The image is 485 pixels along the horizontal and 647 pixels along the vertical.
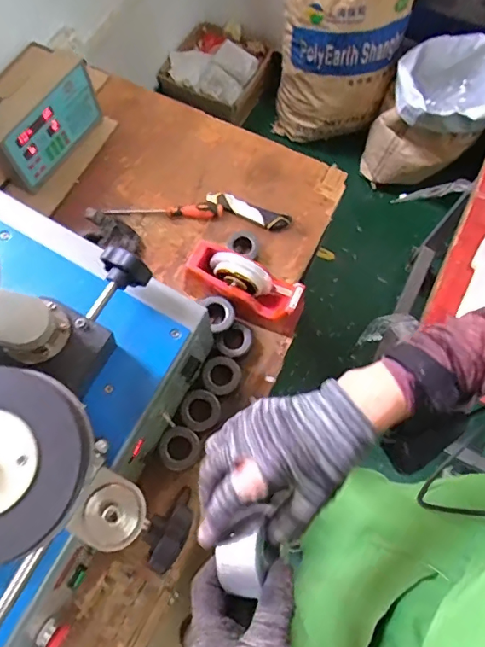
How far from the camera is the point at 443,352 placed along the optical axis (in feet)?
1.254

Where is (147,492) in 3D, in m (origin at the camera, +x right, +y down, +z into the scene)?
(-0.136, 0.239, 0.701)

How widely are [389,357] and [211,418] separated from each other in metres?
0.401

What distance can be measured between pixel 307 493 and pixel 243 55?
1527mm

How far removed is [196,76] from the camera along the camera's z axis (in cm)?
159.0

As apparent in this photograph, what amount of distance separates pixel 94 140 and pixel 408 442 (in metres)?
0.817

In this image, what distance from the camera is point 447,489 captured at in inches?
21.99

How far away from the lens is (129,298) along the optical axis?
2.029ft

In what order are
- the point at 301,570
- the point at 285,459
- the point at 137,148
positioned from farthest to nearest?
the point at 137,148 → the point at 301,570 → the point at 285,459

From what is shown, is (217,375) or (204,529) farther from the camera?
(217,375)

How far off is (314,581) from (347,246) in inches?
45.24

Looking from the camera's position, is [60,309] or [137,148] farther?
[137,148]

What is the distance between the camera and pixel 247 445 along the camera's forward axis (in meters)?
0.366

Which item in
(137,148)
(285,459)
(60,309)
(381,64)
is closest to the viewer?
(285,459)

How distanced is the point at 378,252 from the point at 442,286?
0.770 meters

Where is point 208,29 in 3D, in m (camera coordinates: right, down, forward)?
(-0.126, -1.089, 1.673)

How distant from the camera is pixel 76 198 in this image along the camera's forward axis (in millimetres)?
887

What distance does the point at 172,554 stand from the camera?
483 millimetres

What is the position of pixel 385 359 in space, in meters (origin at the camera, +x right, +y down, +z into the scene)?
(0.118, 0.029, 0.403)

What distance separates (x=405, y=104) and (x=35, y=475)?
4.618 feet

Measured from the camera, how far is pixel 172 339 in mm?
615

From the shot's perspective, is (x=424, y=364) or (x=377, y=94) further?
(x=377, y=94)

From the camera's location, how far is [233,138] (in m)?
0.925
